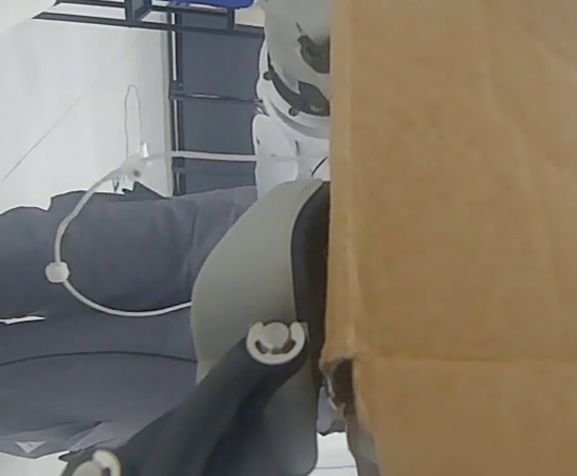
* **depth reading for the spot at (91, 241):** 83.6 cm
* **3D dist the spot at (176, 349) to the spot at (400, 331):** 74.2 cm
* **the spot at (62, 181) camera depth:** 242.2 cm
